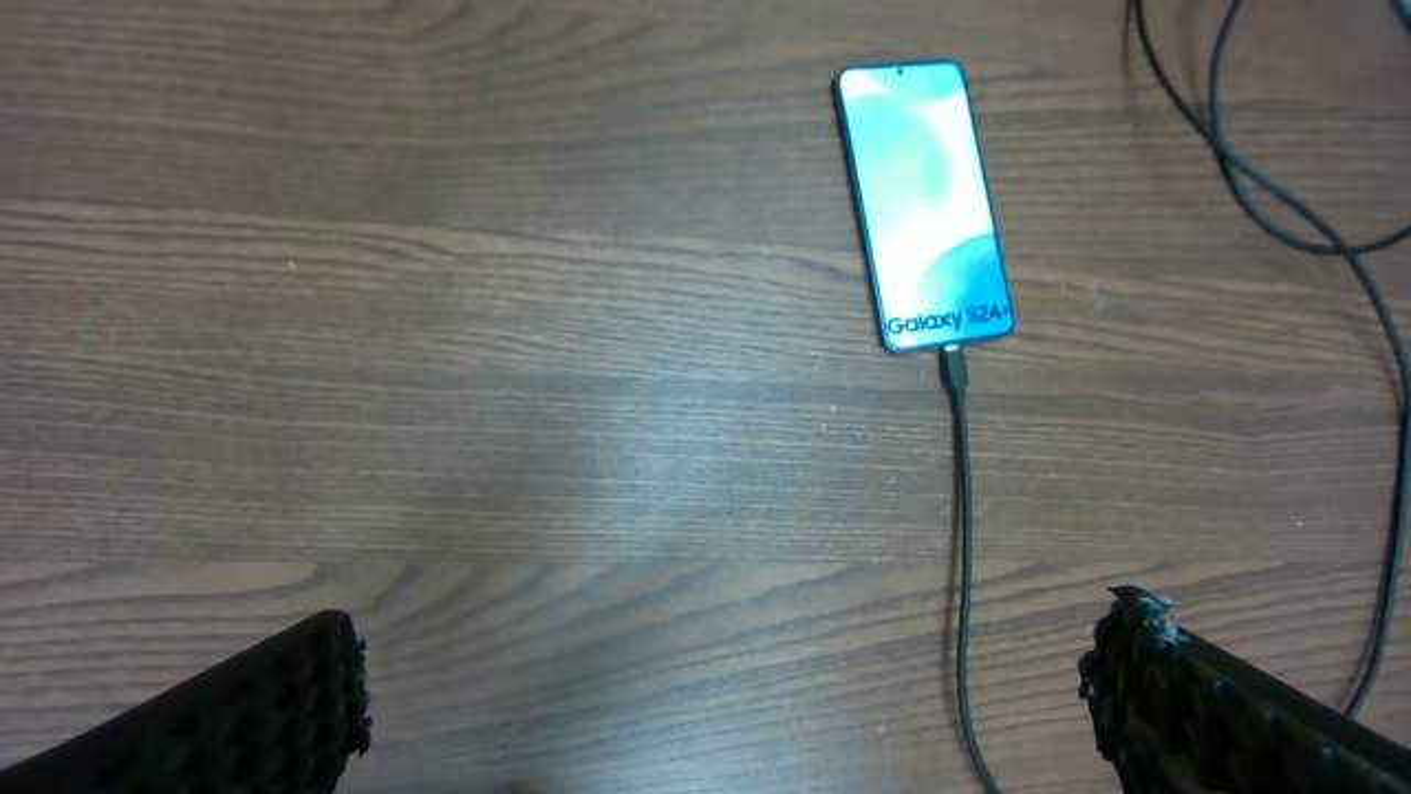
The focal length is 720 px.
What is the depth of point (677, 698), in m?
0.347
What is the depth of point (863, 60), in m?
0.399
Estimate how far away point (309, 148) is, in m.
0.347
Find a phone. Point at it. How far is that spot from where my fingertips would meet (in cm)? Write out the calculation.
Where the fingertips would meet: pixel (700, 651), depth ≈ 9.5 cm
Phone: pixel (905, 100), depth ≈ 39.0 cm
Forward = object depth - fingertip depth = 39.0 - 9.5 = 29.5 cm
Right of the fingertips ≈ 10.9 cm
Down from the fingertips ≈ -19.7 cm
Straight-line distance = √(forward² + right² + down²) = √(29.5² + 10.9² + (-19.7)²) = 37.1 cm
